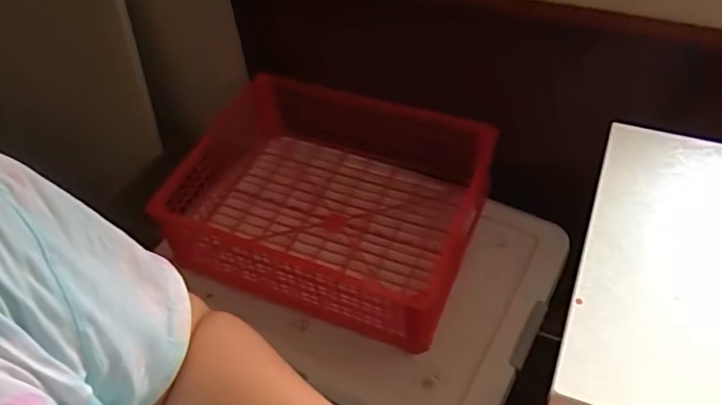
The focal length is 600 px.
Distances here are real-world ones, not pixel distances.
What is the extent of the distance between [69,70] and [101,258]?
3.235 ft

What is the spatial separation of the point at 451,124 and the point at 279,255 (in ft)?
1.164

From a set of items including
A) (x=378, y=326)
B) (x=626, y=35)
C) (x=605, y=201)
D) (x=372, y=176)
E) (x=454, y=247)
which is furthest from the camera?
(x=372, y=176)

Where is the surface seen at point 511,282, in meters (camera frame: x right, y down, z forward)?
(0.234, 0.125, 0.933)

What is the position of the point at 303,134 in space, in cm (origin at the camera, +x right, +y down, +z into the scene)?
(-11.0, -12.8, 113.1)

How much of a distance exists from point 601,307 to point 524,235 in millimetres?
572

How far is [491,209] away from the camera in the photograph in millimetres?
1039

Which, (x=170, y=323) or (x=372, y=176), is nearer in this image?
(x=170, y=323)

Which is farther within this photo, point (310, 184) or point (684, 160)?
point (310, 184)

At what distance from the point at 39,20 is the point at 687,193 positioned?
110.3cm

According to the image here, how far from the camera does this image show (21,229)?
24.4cm

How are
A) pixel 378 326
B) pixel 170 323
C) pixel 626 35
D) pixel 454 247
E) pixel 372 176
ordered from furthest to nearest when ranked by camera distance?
pixel 372 176
pixel 454 247
pixel 378 326
pixel 626 35
pixel 170 323

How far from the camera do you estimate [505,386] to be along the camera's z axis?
2.760ft

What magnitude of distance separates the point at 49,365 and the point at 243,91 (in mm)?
909

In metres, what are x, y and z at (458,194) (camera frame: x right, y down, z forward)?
(0.168, -0.014, 1.036)

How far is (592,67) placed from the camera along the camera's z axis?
2.667 ft

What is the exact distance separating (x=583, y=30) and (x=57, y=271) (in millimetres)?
709

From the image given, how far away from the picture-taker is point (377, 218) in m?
1.031

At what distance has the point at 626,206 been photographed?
0.504 metres

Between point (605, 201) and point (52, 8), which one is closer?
point (605, 201)

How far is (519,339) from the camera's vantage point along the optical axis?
869mm

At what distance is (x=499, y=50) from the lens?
83.3 centimetres

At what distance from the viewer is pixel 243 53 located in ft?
3.412
